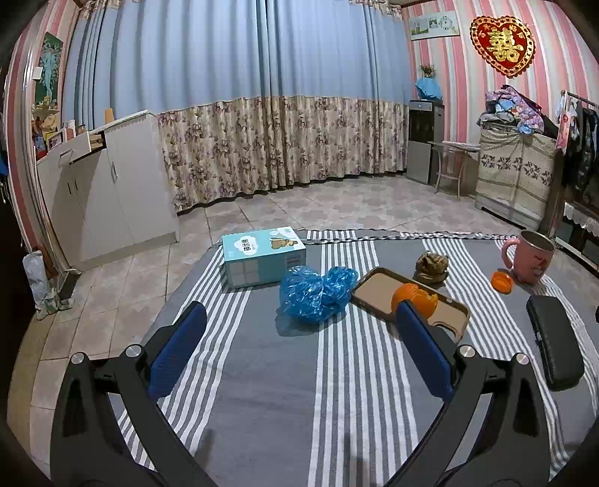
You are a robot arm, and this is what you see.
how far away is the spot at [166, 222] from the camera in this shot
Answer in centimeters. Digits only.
140
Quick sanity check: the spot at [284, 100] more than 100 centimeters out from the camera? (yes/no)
yes
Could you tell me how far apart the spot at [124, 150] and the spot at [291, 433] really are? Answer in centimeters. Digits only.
156
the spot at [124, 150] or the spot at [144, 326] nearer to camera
spot at [144, 326]
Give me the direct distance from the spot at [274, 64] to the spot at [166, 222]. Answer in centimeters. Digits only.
168
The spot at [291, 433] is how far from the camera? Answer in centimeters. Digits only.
13
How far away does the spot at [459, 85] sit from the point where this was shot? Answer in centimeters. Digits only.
173
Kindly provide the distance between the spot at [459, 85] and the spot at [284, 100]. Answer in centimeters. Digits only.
205
